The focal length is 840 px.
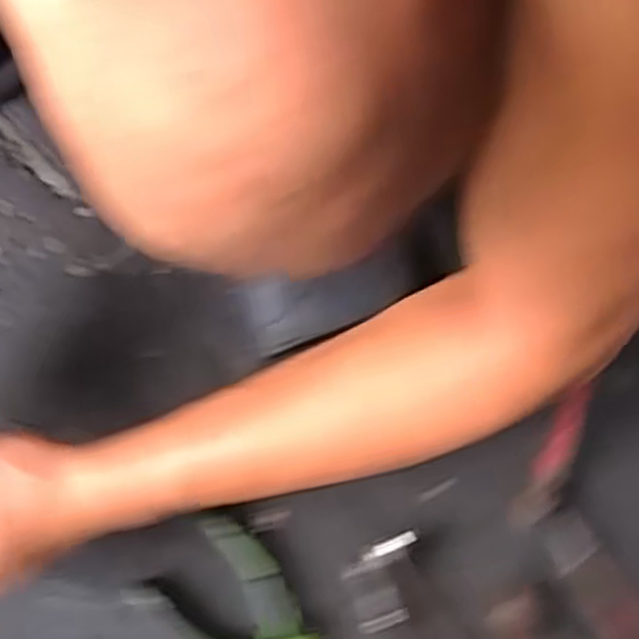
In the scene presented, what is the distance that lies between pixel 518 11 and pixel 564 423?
0.372m

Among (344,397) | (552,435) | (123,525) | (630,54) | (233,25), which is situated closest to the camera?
(233,25)

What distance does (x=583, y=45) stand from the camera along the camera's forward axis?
0.642 ft

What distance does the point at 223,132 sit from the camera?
160 millimetres

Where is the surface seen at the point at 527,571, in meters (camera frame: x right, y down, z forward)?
(0.126, 0.153, 0.520)

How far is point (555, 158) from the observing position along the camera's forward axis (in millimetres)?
240

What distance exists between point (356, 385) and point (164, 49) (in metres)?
0.243

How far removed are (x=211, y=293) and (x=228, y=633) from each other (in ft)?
0.742

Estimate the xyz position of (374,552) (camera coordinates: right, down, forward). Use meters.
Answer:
(0.032, 0.138, 0.502)

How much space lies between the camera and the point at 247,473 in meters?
0.396

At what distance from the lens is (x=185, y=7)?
0.490ft

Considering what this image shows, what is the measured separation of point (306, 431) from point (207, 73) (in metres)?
0.252

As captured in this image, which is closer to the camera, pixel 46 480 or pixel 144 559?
pixel 46 480

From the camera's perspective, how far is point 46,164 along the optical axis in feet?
2.095

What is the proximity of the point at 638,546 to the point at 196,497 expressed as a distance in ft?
0.981

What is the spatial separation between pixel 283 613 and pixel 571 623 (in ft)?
0.559

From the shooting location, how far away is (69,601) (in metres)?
0.534

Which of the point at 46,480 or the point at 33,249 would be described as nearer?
the point at 46,480

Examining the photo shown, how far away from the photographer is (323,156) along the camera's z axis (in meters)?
0.164

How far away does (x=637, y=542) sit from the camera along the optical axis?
0.546 m

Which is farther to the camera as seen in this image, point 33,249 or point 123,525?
point 33,249

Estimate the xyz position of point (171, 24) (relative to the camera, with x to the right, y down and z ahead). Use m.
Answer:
(-0.027, -0.054, 0.151)

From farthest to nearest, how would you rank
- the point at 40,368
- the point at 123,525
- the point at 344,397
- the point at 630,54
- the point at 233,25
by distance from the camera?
the point at 40,368 → the point at 123,525 → the point at 344,397 → the point at 630,54 → the point at 233,25
